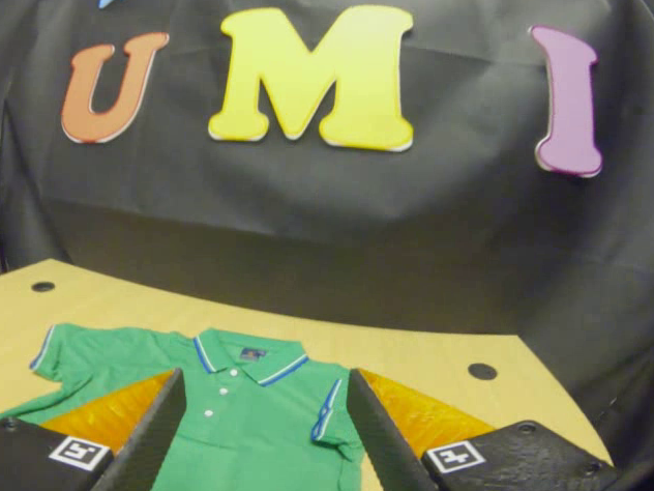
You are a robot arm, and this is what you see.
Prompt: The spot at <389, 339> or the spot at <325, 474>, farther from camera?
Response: the spot at <389, 339>

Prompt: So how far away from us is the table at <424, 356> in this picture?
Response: 499 millimeters

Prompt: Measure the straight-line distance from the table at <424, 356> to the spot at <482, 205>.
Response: 284 millimeters

